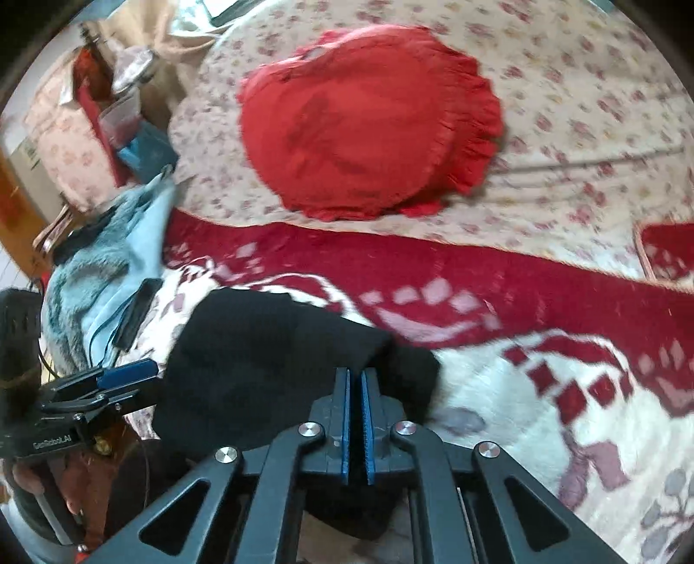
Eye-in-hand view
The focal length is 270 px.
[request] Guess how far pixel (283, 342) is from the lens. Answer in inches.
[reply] In camera coordinates, pixel (283, 342) has a depth of 6.2 inches.
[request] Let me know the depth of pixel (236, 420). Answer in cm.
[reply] Pixel (236, 420) lies at roughly 14.9 centimeters from the camera.
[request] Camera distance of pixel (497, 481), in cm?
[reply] In this image, the depth of pixel (497, 481) is roughly 5.2 centimeters.
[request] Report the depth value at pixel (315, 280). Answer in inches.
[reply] Pixel (315, 280) is at a depth of 11.0 inches.
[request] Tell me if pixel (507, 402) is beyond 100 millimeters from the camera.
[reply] Yes
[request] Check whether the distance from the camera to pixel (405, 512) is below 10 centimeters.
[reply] No
